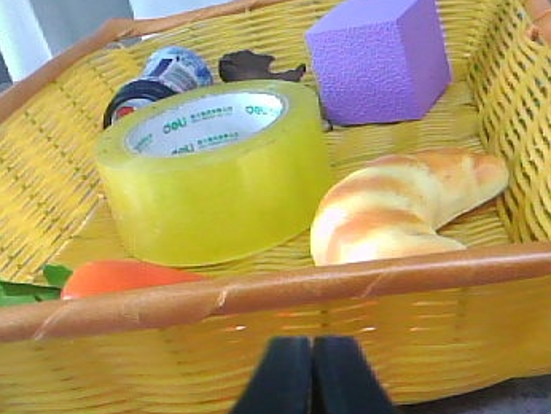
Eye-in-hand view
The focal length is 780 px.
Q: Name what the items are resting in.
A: A yellow woven basket.
Q: Depth check: which is nearer the camera, the yellow basket at column 285, row 293 or pixel column 403, row 144?
A: the yellow basket at column 285, row 293
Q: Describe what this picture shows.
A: A yellow woven basket with a brown rim holds a roll of clear yellowish tape, a purple block, a crescent-shaped bread roll, an orange item with green leaves, and a few other things.
Q: How far off is pixel column 429, row 137 from the tape at column 215, row 169?
A: approximately 144 millimetres
Q: What distance is the tape at column 215, row 169 from the camera at?
A: approximately 340 millimetres
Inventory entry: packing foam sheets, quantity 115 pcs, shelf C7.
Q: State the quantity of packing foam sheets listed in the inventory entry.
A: The entry lists 115 pcs of packing foam sheets.
Q: Pixel column 132, row 13 closer than pixel column 258, row 255? True or false?
A: false
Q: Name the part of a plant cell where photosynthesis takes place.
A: Photosynthesis takes place in the chloroplasts.
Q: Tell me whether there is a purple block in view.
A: Yes, there is a purple block in view.
